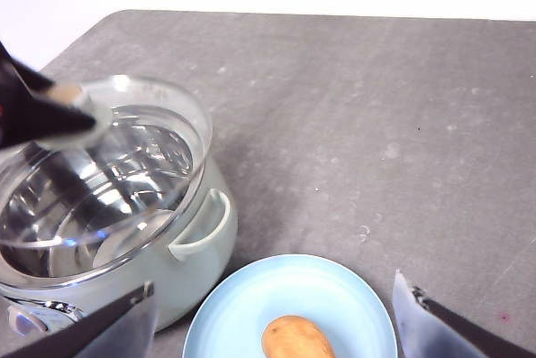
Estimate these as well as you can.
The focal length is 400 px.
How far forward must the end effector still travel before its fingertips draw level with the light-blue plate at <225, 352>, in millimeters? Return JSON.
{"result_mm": 210}
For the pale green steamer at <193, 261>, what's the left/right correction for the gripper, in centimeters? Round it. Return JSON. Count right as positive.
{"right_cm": -8}
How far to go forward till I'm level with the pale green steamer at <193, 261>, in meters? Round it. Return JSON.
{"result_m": 0.22}
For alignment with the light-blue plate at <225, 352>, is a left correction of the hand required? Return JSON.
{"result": true}
